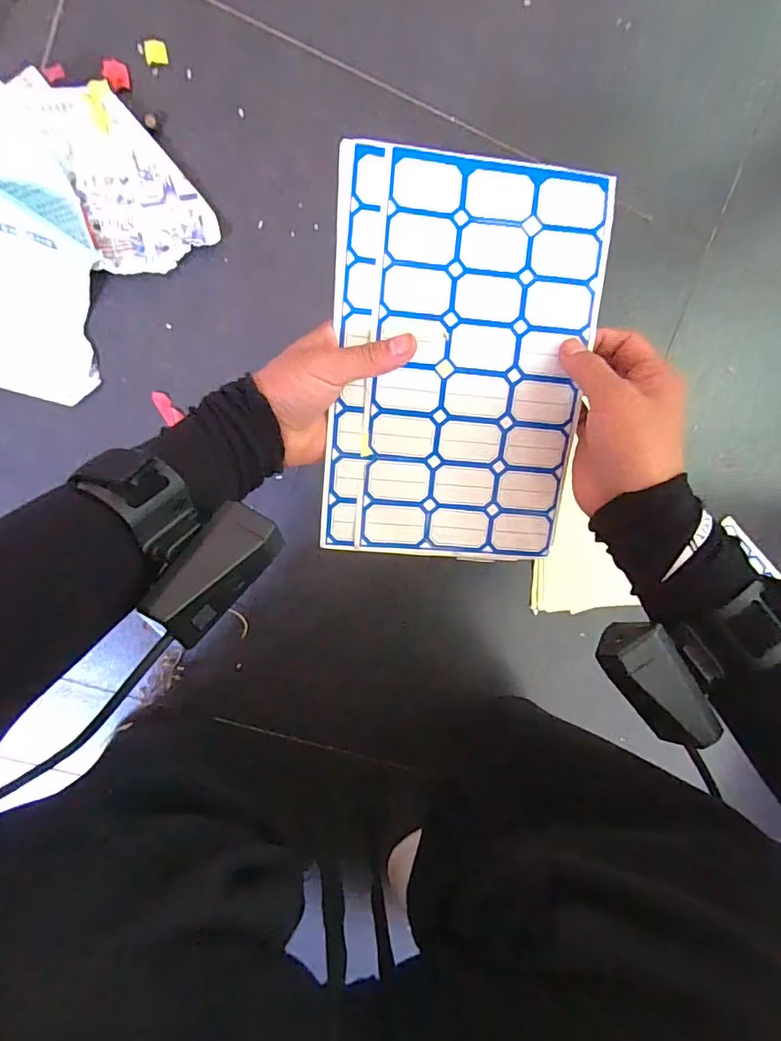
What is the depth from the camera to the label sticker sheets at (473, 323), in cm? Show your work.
Edge pixels: (465, 153), (465, 559)
True size parallel to the image plane ≈ 24.5 cm
Apparent size = 559 − 153 = 406 px
Focal length ≈ 520 px
Distance from the camera = focal length × true size / apparent size = 520 × 24.5 / 406 = 31.4 cm
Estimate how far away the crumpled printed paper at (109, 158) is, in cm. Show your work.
Edge pixels: (33, 67), (156, 274)
True size parallel to the image plane ≈ 19.5 cm
Apparent size = √((156 − 33)² + (274 − 67)²) = 241 px
Distance from the camera = focal length × true size / apparent size = 520 × 19.5 / 241 = 42.1 cm
